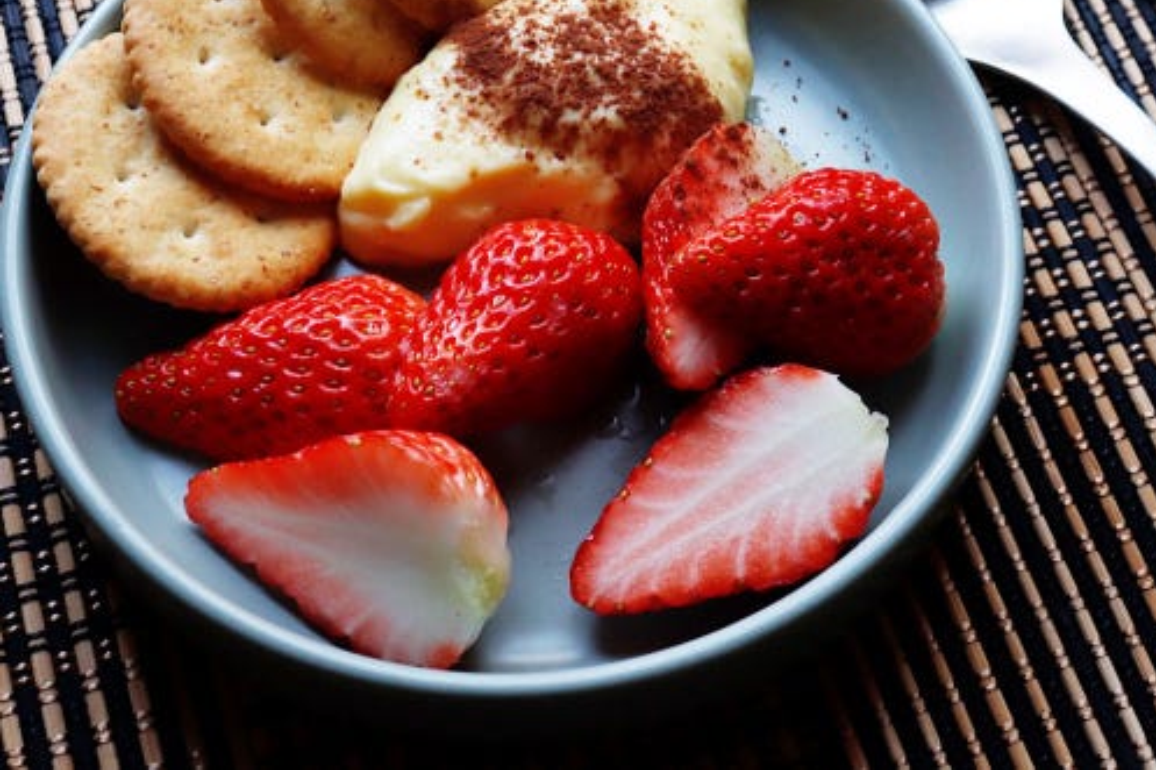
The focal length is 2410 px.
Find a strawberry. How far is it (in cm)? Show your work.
Pixel: (368, 538)
Edges: (187, 485), (508, 580)
Size in the image = sqrt((508 - 187)**2 + (580 - 485)**2) = 335 px
True size ~ 4.7 cm
Depth = focal length * true size / size in the image = 2410 * 4.7 / 335 = 33.8 cm
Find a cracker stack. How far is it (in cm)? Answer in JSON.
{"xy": [312, 15], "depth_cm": 38.2}
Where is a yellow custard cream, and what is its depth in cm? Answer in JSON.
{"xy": [550, 105], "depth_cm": 37.9}
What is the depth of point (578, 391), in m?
0.36
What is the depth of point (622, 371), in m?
0.37
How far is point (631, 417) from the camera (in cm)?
36.8
